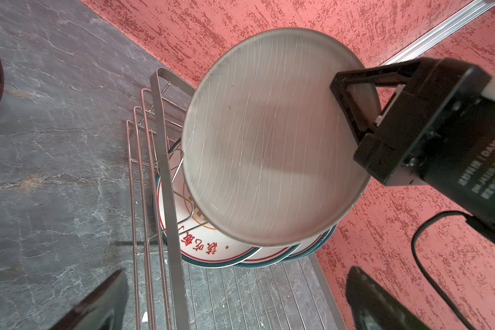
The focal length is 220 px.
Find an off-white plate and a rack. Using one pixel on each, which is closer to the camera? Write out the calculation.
Off-white plate: at (275, 179), depth: about 22.2 cm
Rack: at (269, 309), depth: about 40.1 cm
Comparison: 22.2 < 40.1
Answer: off-white plate
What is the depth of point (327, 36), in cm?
20.2
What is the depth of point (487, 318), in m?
0.518
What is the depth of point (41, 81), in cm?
26.5
